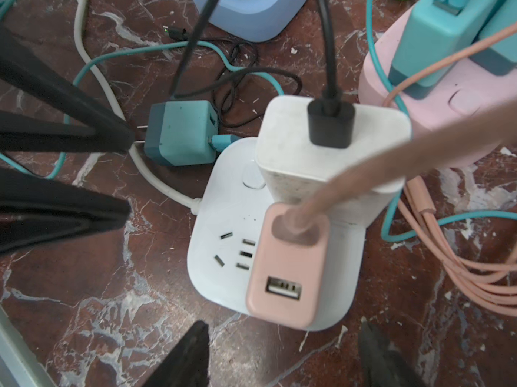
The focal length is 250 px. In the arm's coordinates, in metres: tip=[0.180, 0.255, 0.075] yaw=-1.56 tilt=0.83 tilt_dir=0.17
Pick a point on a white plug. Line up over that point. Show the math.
White plug: at (291, 158)
Where the gripper would land: (277, 331)
Offset right in the picture ≈ 0.009 m
Offset up in the picture ≈ 0.057 m
Picture right, in the arm's axes = (cos(yaw), sin(yaw)) = (cos(-1.56), sin(-1.56)) = (0.011, -1.000)
Picture up, in the arm's axes = (-sin(yaw), cos(yaw)) = (1.000, 0.011)
Move = offset right · picture right + offset up · picture up = 0.009 · (0.011, -1.000) + 0.057 · (1.000, 0.011) = (0.057, -0.008) m
New position = tip + move = (0.180, 0.255) + (0.057, -0.008) = (0.237, 0.247) m
Distance to move = √(0.057² + (-0.008)²) = 0.058 m
Lined up to begin with (within 0.02 m)? 0.058 ≥ 0.02, so no
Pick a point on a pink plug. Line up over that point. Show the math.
Pink plug: at (288, 273)
Where the gripper would land: (277, 331)
Offset right in the picture ≈ 0.005 m
Offset up in the picture ≈ 0.019 m
Picture right, in the arm's axes = (cos(yaw), sin(yaw)) = (cos(-1.56), sin(-1.56)) = (0.011, -1.000)
Picture up, in the arm's axes = (-sin(yaw), cos(yaw)) = (1.000, 0.011)
Move = offset right · picture right + offset up · picture up = 0.005 · (0.011, -1.000) + 0.019 · (1.000, 0.011) = (0.019, -0.005) m
New position = tip + move = (0.180, 0.255) + (0.019, -0.005) = (0.199, 0.250) m
Distance to move = √(0.019² + (-0.005)²) = 0.01965 m
Lined up to begin with (within 0.02 m)? 0.01965 < 0.02, so yes
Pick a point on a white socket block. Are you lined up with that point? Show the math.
White socket block: at (226, 273)
Where the gripper would land: (277, 331)
Offset right in the picture ≈ -0.035 m
Offset up in the picture ≈ 0.021 m
Picture right, in the arm's axes = (cos(yaw), sin(yaw)) = (cos(-1.56), sin(-1.56)) = (0.011, -1.000)
Picture up, in the arm's axes = (-sin(yaw), cos(yaw)) = (1.000, 0.011)
Move = offset right · picture right + offset up · picture up = -0.035 · (0.011, -1.000) + 0.021 · (1.000, 0.011) = (0.021, 0.035) m
New position = tip + move = (0.180, 0.255) + (0.021, 0.035) = (0.201, 0.290) m
Distance to move = √(0.021² + 0.035²) = 0.041 m
Lined up (within 0.02 m)? 0.041 ≥ 0.02, so no
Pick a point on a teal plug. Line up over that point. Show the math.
Teal plug: at (180, 135)
Where the gripper would land: (277, 331)
Offset right in the picture ≈ -0.076 m
Offset up in the picture ≈ 0.109 m
Picture right, in the arm's axes = (cos(yaw), sin(yaw)) = (cos(-1.56), sin(-1.56)) = (0.011, -1.000)
Picture up, in the arm's axes = (-sin(yaw), cos(yaw)) = (1.000, 0.011)
Move = offset right · picture right + offset up · picture up = -0.076 · (0.011, -1.000) + 0.109 · (1.000, 0.011) = (0.108, 0.077) m
New position = tip + move = (0.180, 0.255) + (0.108, 0.077) = (0.288, 0.332) m
Distance to move = √(0.108² + 0.077²) = 0.133 m
Lined up to begin with (within 0.02 m)? 0.133 ≥ 0.02, so no
